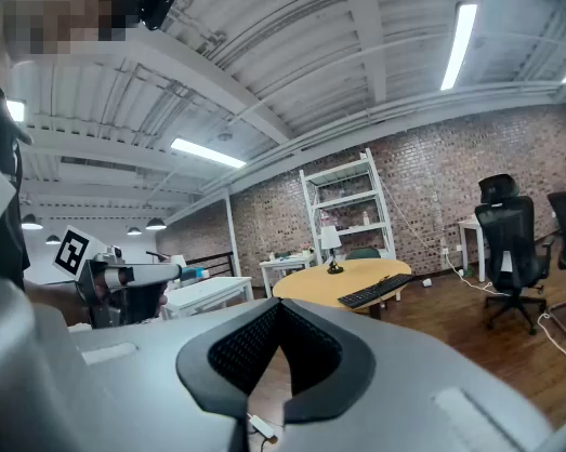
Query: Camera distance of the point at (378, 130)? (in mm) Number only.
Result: 2258
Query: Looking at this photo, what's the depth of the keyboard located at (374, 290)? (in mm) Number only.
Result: 739
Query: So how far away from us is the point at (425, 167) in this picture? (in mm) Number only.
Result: 1947
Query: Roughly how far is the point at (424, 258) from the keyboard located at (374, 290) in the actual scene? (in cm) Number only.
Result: 214.3
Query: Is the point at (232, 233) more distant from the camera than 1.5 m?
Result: yes
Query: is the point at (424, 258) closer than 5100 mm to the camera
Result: yes
